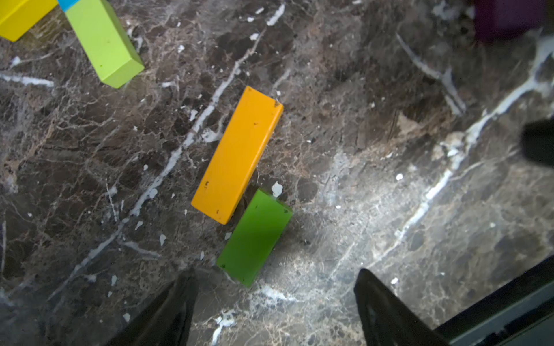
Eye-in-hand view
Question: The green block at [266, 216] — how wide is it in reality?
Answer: 0.029 m.

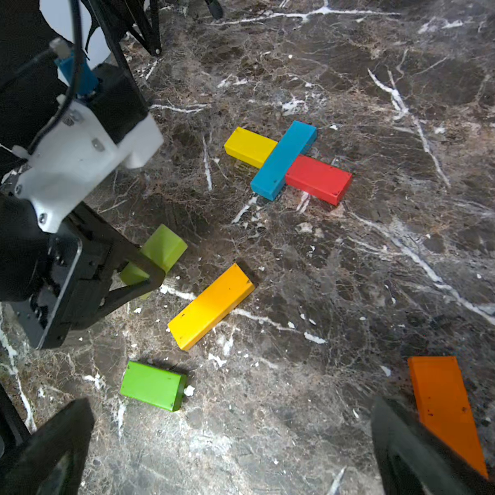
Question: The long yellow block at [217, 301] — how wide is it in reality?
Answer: 0.031 m.

